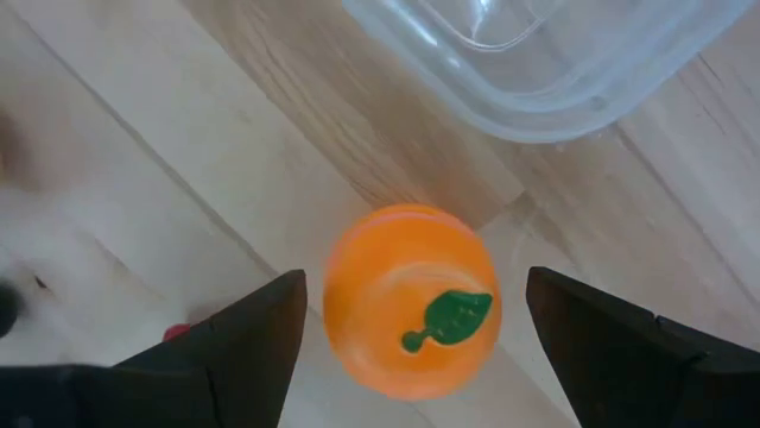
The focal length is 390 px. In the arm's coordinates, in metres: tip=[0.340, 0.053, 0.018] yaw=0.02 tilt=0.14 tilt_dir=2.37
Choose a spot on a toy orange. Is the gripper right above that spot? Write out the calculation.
Toy orange: pixel (412, 299)
Spot straight below the gripper: (419, 282)
Offset right in the picture: about -0.002 m
Offset up in the picture: about 0.002 m
Picture right, in the arm's axes = (cos(yaw), sin(yaw)) = (cos(0.02), sin(0.02)) = (1.000, 0.020)
Picture up, in the arm's axes = (-sin(yaw), cos(yaw)) = (-0.020, 1.000)
Move = offset right * picture right + offset up * picture up = -0.002 * (1.000, 0.020) + 0.002 * (-0.020, 1.000) = (-0.002, 0.002) m
Goal = tip + move = (0.340, 0.053) + (-0.002, 0.002) = (0.338, 0.055) m
Distance to move = sqrt((-0.002)^2 + 0.002^2) = 0.003 m
Lined up (within 0.02 m)? 0.003 < 0.02, so yes
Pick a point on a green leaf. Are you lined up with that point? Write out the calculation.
Green leaf: pixel (457, 309)
Spot straight below the gripper: (419, 282)
Offset right in the picture: about 0.010 m
Offset up in the picture: about 0.000 m
Picture right, in the arm's axes = (cos(yaw), sin(yaw)) = (cos(0.02), sin(0.02)) = (1.000, 0.020)
Picture up, in the arm's axes = (-sin(yaw), cos(yaw)) = (-0.020, 1.000)
Move = offset right * picture right + offset up * picture up = 0.010 * (1.000, 0.020) + 0.000 * (-0.020, 1.000) = (0.010, 0.000) m
Goal = tip + move = (0.340, 0.053) + (0.010, 0.000) = (0.350, 0.053) m
Distance to move = sqrt(0.010^2 + 0.000^2) = 0.010 m
Lined up (within 0.02 m)? 0.010 < 0.02, so yes
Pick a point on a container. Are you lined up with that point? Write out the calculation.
Container: pixel (542, 67)
Spot straight below the gripper: (419, 282)
Offset right in the picture: about 0.037 m
Offset up in the picture: about 0.061 m
Picture right, in the arm's axes = (cos(yaw), sin(yaw)) = (cos(0.02), sin(0.02)) = (1.000, 0.020)
Picture up, in the arm's axes = (-sin(yaw), cos(yaw)) = (-0.020, 1.000)
Move = offset right * picture right + offset up * picture up = 0.037 * (1.000, 0.020) + 0.061 * (-0.020, 1.000) = (0.036, 0.062) m
Goal = tip + move = (0.340, 0.053) + (0.036, 0.062) = (0.376, 0.115) m
Distance to move = sqrt(0.036^2 + 0.062^2) = 0.072 m
Lined up (within 0.02 m)? 0.072 >= 0.02, so no
